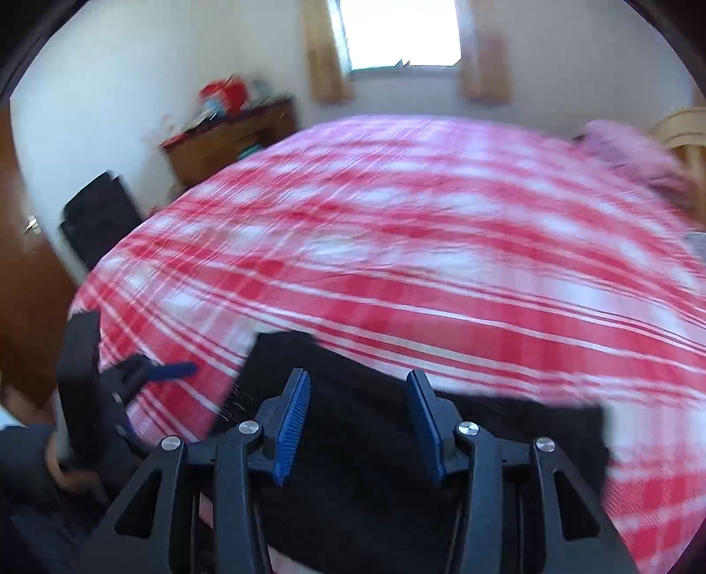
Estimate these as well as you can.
the wooden cabinet @ (230, 136) z distance from camera: 161.9 centimeters
the spot at (291, 107) z distance from camera: 203.9 centimeters
the spot at (373, 311) z distance from camera: 26.8 centimeters
the spot at (416, 90) z distance from camera: 163.0 centimeters
the spot at (237, 89) z distance from camera: 173.4 centimeters
the spot at (240, 188) z distance from camera: 60.0 centimeters
3D distance between the spot at (291, 107) and the wooden cabinet @ (230, 136): 81.3 centimeters
the spot at (384, 188) depth from viewpoint: 47.7 centimeters
